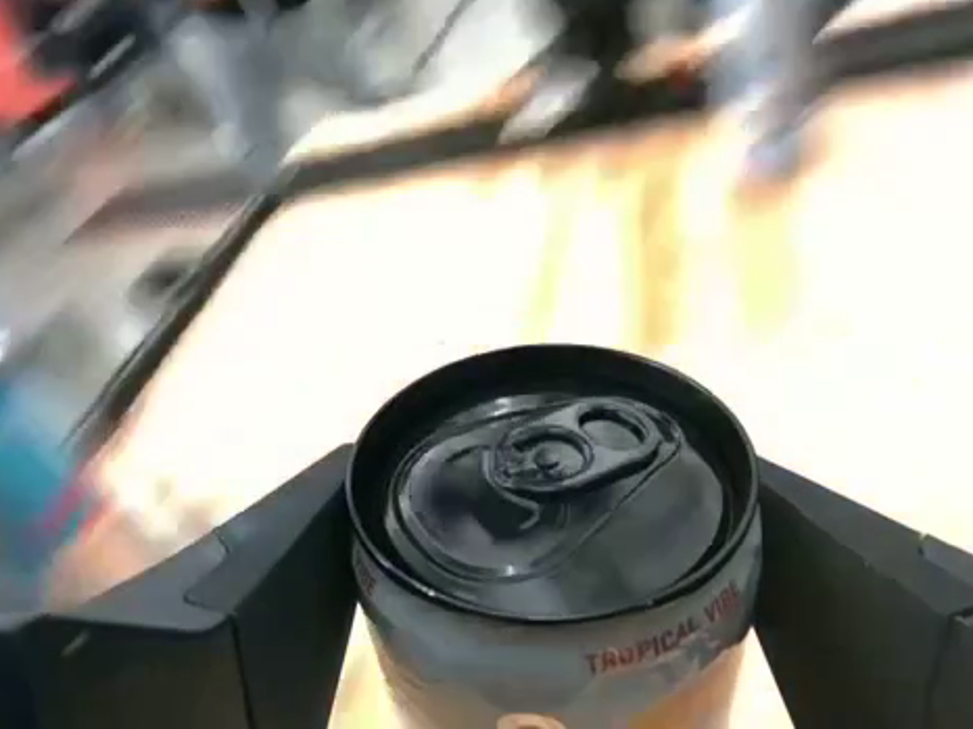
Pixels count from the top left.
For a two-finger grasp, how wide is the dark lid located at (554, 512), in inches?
1.7 in
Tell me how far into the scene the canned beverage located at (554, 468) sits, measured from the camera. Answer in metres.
0.087 m
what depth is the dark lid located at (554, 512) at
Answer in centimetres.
8.2 cm
